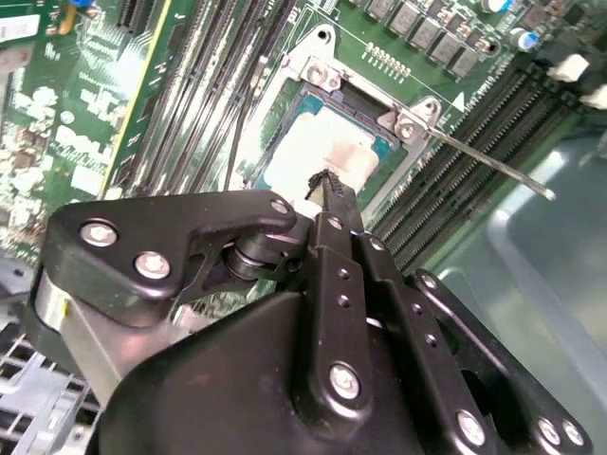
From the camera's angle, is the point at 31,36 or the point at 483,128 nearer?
the point at 31,36

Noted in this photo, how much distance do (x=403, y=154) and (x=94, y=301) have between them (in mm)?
147

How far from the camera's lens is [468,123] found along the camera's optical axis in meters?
0.17

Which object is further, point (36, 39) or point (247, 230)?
point (36, 39)

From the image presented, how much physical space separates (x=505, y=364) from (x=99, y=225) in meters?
0.10

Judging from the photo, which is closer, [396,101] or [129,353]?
[129,353]

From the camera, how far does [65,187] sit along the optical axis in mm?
189

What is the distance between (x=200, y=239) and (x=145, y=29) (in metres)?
0.11

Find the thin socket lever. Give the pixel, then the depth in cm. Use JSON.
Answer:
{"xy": [507, 171], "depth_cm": 12.3}

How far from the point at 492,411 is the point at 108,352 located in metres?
0.09

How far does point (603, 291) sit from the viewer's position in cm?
13.2

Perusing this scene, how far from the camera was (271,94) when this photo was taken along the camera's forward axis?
0.16 m

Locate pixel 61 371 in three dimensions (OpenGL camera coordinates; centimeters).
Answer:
(-15.9, -9.7, -24.5)

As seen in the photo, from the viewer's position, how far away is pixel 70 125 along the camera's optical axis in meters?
0.17

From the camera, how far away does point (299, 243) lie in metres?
0.12

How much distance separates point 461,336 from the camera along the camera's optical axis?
0.11 meters

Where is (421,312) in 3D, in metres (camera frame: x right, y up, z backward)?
(0.031, -0.023, -0.096)

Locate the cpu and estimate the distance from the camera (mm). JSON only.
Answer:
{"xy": [318, 146], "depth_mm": 169}

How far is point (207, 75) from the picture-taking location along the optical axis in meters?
0.16
